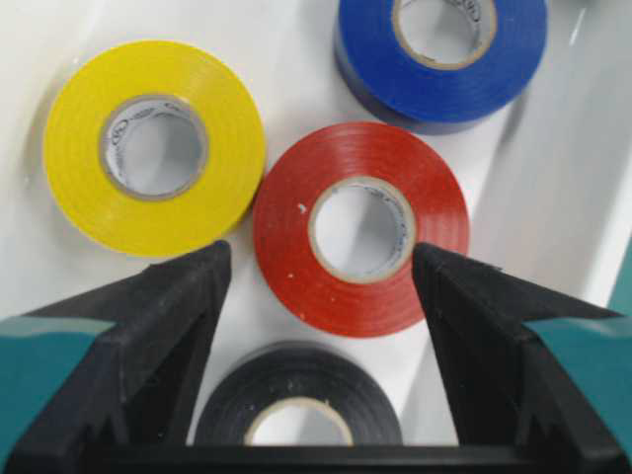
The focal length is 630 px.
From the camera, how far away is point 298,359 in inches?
8.20

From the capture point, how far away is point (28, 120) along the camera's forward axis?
8.57 inches

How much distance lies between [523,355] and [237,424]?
0.415 ft

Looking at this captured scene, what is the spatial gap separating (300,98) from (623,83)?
11.1 centimetres

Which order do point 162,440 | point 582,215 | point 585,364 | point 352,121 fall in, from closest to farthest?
1. point 585,364
2. point 162,440
3. point 582,215
4. point 352,121

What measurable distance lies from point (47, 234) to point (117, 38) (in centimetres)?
7.6

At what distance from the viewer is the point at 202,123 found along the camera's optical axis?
0.21m

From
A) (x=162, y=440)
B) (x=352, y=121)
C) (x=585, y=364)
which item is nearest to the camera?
(x=585, y=364)

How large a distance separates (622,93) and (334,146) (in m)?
0.10

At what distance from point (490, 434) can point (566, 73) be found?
0.17 metres

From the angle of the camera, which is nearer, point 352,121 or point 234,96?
point 234,96

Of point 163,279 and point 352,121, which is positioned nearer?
point 163,279

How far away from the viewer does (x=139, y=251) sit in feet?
0.68

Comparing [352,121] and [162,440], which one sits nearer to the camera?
[162,440]

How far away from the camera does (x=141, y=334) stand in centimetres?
10.2

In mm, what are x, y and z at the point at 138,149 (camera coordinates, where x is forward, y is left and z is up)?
(225, 60, 30)

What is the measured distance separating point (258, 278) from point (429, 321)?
8.6 cm

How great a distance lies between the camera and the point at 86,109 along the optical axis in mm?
206

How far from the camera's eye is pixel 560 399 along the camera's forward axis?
91 millimetres

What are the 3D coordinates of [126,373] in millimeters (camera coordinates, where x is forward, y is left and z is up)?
(97, 27, -22)

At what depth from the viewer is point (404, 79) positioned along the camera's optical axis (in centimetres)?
21.7

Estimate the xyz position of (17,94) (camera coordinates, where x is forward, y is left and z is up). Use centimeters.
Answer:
(21.0, 9.7, 4.7)

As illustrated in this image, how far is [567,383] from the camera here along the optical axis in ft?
0.29
